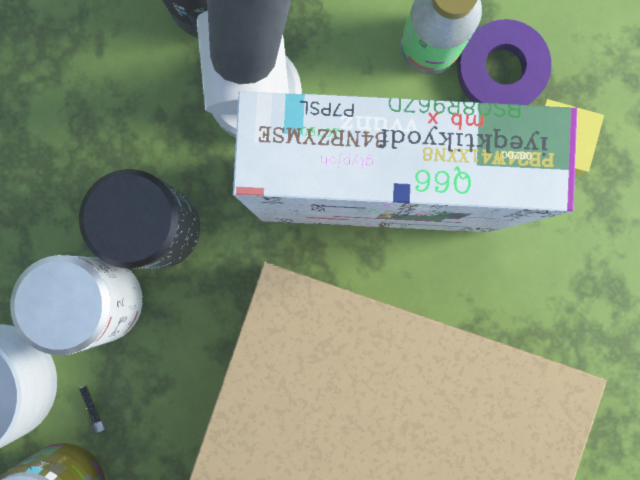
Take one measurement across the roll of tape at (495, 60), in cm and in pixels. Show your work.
Actual size ≈ 7.2 cm
Endpoints: (458, 59), (551, 63)
Size in the image = √((551 − 458)² + (63 − 59)²) = 93 px
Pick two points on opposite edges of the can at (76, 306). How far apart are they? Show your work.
Actual size ≈ 6.2 cm
Endpoints: (76, 256), (76, 351)
Size in the image = 351 − 256 = 95 px
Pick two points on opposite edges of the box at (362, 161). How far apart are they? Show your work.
Actual size ≈ 17.7 cm
Endpoints: (235, 155), (574, 172)
Size in the image = √((574 − 235)² + (172 − 155)²) = 339 px
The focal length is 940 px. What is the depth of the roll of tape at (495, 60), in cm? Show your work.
Depth = focal length × actual size ÷ size in the image = 940 × 7.2 ÷ 93 = 72.8 cm
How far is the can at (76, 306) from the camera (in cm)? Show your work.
Depth = focal length × actual size ÷ size in the image = 940 × 6.2 ÷ 95 = 61.3 cm
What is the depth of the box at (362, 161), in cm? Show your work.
Depth = focal length × actual size ÷ size in the image = 940 × 17.7 ÷ 339 = 49.1 cm
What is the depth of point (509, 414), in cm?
64.8
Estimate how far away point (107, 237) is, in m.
0.619
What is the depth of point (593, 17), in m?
0.748
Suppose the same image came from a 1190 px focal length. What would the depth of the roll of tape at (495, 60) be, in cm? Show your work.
Depth = focal length × actual size ÷ size in the image = 1190 × 7.2 ÷ 93 = 92.1 cm
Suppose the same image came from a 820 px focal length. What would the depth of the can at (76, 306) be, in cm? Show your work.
Depth = focal length × actual size ÷ size in the image = 820 × 6.2 ÷ 95 = 53.5 cm
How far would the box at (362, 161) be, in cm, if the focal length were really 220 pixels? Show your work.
Depth = focal length × actual size ÷ size in the image = 220 × 17.7 ÷ 339 = 11.5 cm
